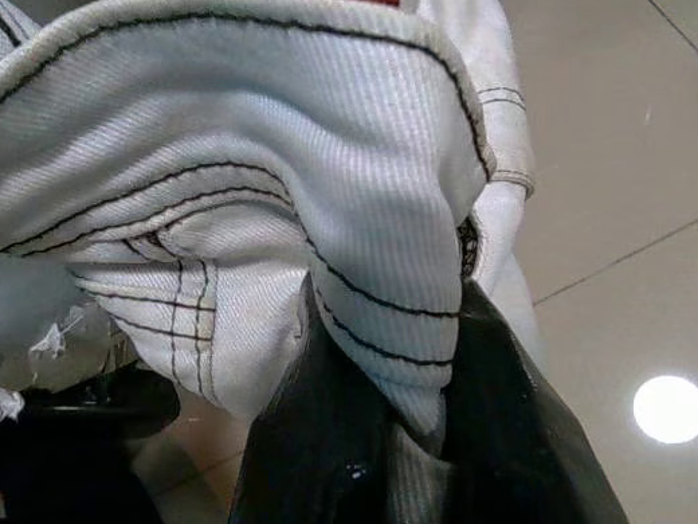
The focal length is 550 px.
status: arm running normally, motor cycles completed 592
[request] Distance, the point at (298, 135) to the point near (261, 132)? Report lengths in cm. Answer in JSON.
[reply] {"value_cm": 0.7}
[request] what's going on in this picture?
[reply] a black gripper is pinching a piece of white fabric with dark stitching, above a tiled floor.
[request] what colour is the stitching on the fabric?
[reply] the stitching is black or very dark.
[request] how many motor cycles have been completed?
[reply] 592 cycles
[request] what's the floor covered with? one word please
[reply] tiles
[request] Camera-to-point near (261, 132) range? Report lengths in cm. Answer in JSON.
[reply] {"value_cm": 6.5}
